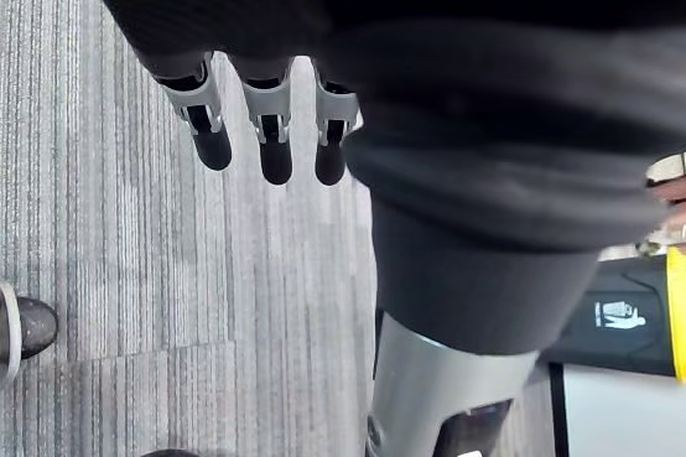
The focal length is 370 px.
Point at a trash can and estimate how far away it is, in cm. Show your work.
Pixel: (635, 321)
Opposite edges: (622, 369), (638, 258)
Size in pixels = sqrt((638 - 622)^2 + (369 - 258)^2) = 112 px
Physical size ≈ 34.7 cm
Depth = focal length * physical size / size in pixels = 370 * 34.7 / 112 = 114.6 cm
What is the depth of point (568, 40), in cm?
4.3
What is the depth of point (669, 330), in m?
1.020
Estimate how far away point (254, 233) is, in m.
0.568
